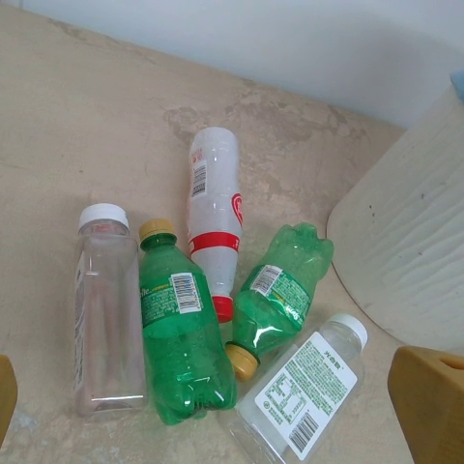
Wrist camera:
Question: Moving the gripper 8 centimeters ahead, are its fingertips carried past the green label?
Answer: no

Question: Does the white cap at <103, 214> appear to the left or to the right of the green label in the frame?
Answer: left

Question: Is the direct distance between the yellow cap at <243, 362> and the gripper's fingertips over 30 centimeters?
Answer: no

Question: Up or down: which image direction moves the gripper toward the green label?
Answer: down

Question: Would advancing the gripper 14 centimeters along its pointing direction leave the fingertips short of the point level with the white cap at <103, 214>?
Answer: yes

